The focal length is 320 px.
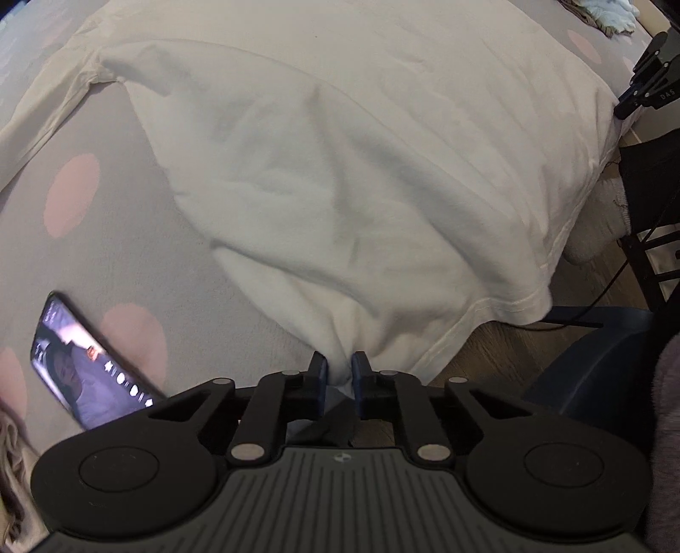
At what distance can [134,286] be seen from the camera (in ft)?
0.60

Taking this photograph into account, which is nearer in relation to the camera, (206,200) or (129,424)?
(129,424)

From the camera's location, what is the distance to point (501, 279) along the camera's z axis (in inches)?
7.43

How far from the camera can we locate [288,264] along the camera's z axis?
0.563 feet

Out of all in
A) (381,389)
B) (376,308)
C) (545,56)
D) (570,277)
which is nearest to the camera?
(381,389)

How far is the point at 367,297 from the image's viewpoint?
0.555 feet

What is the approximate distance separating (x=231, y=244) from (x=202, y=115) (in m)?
0.10

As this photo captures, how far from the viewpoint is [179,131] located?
0.626ft

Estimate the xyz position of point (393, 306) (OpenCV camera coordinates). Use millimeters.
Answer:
(29, 12, 171)

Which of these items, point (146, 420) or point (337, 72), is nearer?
point (146, 420)

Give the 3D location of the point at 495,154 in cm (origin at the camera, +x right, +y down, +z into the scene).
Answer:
(11.3, -9.4, 19.8)

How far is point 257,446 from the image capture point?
0.203ft

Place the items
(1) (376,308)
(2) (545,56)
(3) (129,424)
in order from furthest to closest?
(2) (545,56) > (1) (376,308) > (3) (129,424)

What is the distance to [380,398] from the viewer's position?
0.10 meters

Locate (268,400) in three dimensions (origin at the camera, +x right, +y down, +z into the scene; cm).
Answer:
(-2.0, 3.2, 8.4)

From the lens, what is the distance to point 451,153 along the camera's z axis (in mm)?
192

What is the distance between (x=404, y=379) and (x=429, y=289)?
88 mm

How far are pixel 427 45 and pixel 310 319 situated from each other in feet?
0.82

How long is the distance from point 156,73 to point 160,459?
27.3 centimetres

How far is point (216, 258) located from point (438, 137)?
16.8 centimetres

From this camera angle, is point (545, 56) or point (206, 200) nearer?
point (206, 200)

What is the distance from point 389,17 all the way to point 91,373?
0.39 meters

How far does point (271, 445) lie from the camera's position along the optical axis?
2.47 inches
